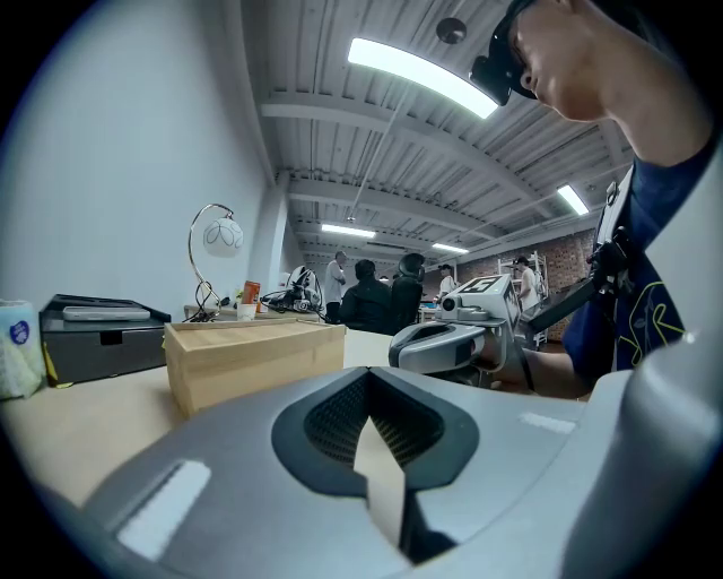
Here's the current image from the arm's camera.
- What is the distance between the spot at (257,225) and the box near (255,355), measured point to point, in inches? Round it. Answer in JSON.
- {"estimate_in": 107}
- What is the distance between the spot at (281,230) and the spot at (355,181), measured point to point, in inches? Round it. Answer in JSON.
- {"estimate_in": 65}
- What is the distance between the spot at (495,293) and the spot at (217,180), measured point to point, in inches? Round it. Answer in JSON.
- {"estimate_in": 75}
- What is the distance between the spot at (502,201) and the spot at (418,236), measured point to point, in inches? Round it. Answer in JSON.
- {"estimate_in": 93}
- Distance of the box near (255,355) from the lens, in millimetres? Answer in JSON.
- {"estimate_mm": 138}
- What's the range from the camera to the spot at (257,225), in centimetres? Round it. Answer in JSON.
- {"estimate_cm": 221}
